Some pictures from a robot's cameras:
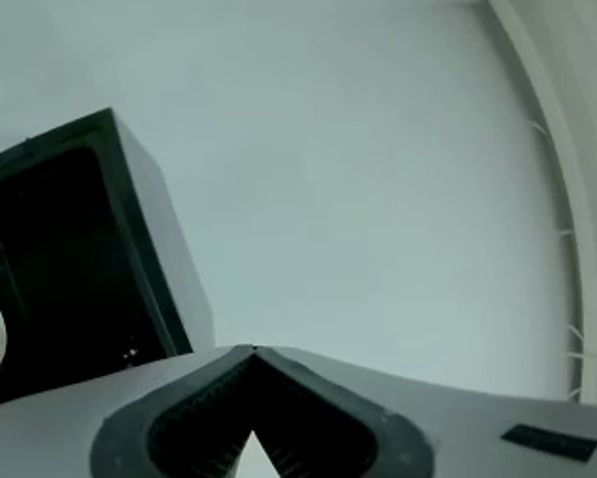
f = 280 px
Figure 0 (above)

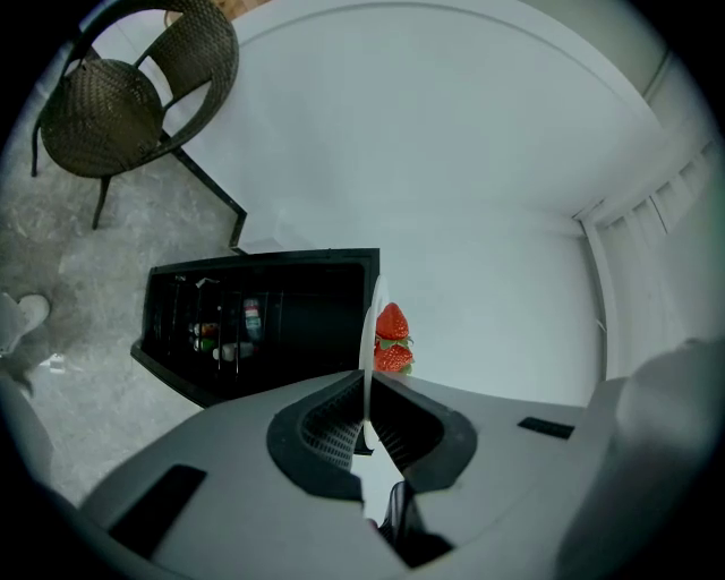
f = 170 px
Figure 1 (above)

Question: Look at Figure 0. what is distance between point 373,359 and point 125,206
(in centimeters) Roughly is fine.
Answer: 85 cm

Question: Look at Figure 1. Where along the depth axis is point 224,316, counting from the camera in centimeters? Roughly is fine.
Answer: 57 cm

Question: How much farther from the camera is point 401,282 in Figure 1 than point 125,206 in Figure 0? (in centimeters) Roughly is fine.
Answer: 50 cm

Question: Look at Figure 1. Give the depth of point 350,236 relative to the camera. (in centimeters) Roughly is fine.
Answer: 82 cm

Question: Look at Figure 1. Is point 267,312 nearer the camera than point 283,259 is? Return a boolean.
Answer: false

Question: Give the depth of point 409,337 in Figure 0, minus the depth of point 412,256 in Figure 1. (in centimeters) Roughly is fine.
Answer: 14 cm

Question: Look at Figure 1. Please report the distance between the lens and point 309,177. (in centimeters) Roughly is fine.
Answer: 69 cm

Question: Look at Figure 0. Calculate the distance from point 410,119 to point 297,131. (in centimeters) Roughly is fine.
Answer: 38 cm

